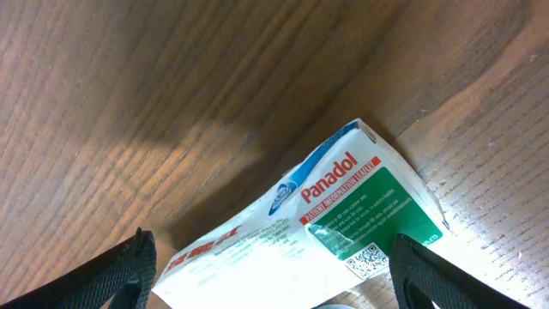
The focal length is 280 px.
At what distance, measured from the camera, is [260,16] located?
11.4cm

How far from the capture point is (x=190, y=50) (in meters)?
0.124

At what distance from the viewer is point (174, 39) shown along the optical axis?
0.406 ft

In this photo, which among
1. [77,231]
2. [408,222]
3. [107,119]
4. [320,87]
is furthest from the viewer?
[77,231]

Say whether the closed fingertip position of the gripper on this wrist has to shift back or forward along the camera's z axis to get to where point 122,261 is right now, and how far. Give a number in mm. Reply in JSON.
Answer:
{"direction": "back", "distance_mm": 19}

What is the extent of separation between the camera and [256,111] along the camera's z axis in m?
0.125

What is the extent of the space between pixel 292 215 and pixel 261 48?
0.070 m

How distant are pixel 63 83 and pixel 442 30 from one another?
17.5 cm

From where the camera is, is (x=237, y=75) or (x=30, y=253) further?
(x=30, y=253)

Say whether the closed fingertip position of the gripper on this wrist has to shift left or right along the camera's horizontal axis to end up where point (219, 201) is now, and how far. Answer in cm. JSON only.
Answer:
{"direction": "left", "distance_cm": 2.6}

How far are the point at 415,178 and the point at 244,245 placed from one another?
0.072m

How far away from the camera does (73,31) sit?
0.132m

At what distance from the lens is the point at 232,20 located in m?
0.117

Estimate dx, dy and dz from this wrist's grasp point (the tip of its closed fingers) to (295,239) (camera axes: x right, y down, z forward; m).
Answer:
(0.009, -0.003, 0.009)

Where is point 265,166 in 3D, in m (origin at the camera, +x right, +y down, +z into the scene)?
(-0.003, 0.006, 0.131)

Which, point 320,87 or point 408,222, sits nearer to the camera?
point 408,222

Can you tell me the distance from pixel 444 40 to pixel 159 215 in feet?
0.505

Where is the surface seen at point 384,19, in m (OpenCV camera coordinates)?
(0.043, -0.051, 0.106)

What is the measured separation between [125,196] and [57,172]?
0.044m

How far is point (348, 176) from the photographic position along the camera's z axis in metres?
0.094

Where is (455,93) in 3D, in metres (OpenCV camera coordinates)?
(0.072, -0.023, 0.108)

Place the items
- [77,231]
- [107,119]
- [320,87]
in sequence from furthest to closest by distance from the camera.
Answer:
[77,231] → [107,119] → [320,87]

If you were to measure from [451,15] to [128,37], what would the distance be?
0.135 meters

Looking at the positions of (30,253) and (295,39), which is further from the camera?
(30,253)

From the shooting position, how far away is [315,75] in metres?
0.116

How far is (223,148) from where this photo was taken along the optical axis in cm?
13.3

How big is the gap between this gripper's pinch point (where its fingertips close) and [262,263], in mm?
19
